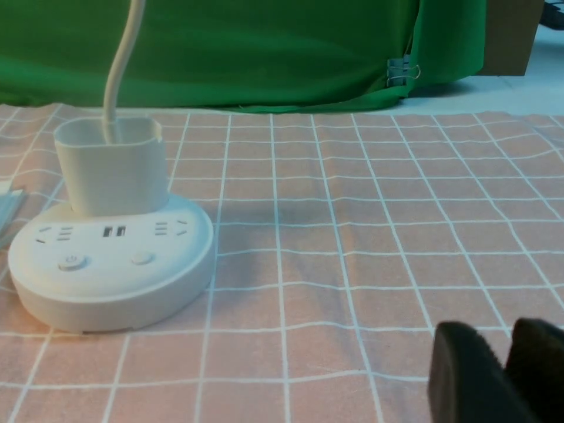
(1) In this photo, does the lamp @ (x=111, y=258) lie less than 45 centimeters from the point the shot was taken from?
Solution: Yep
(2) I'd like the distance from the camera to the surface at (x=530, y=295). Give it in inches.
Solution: 14.6 inches
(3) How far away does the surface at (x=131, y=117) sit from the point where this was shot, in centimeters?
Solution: 38.4 centimeters
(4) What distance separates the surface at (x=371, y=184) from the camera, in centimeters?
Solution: 49.5 centimeters
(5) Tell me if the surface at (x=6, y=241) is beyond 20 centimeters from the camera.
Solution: Yep
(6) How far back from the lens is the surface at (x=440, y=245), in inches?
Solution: 16.4 inches
